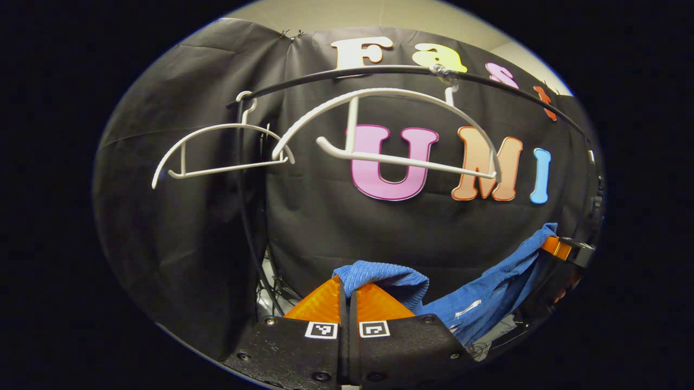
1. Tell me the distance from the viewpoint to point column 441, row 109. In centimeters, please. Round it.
45 centimetres
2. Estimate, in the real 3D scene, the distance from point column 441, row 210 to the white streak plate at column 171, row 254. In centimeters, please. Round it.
White streak plate not found
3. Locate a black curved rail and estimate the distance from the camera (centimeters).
column 347, row 72, 19 centimetres
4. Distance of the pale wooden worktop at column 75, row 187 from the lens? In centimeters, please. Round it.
Not in frame
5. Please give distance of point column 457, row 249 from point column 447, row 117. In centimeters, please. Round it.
55 centimetres
